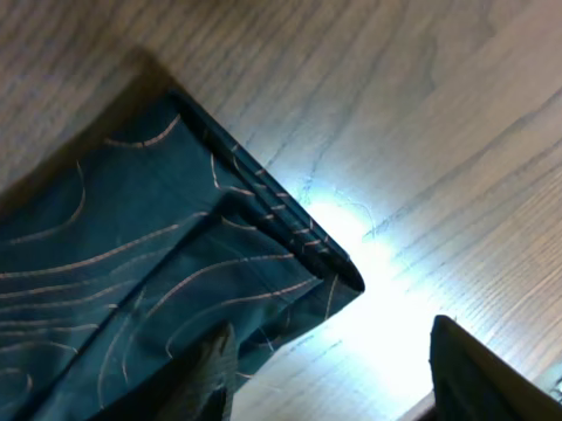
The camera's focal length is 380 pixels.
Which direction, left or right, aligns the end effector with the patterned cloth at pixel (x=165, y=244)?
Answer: Left, as far as I can tell.
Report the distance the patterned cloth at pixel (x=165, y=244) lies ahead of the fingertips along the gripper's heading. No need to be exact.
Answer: 3 in or so.
